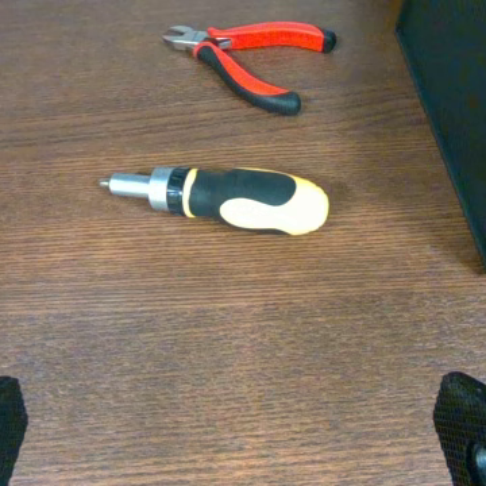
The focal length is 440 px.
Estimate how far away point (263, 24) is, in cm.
28.1
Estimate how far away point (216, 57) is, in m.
0.270
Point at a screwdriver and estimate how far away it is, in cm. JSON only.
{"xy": [261, 200], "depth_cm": 19.7}
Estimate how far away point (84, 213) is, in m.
0.234
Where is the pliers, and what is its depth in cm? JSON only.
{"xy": [296, 34], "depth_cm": 27.8}
